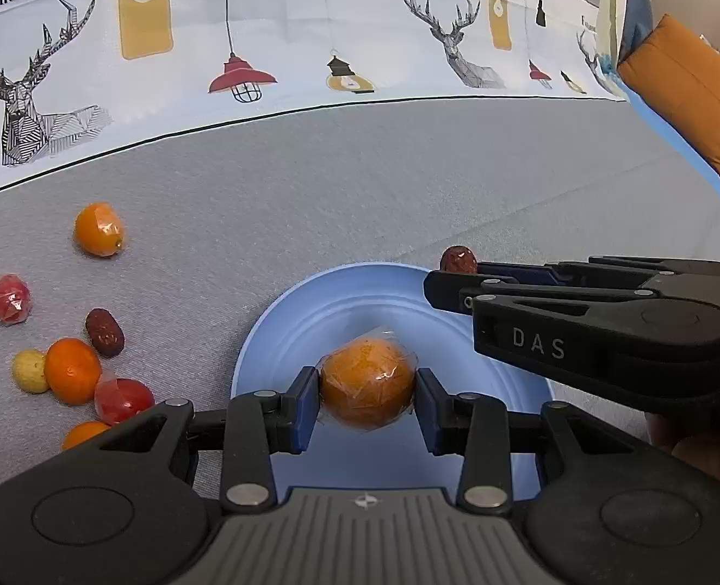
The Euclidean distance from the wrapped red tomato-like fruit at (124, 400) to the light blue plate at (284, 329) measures 0.101 metres.
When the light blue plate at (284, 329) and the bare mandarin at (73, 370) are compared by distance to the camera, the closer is the bare mandarin.
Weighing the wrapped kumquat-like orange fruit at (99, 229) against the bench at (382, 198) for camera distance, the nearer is the wrapped kumquat-like orange fruit.
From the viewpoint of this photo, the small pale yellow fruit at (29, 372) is 0.168 metres away.
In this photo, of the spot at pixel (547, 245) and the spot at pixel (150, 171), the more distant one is the spot at pixel (547, 245).
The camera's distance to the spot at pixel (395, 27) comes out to 0.496 metres.
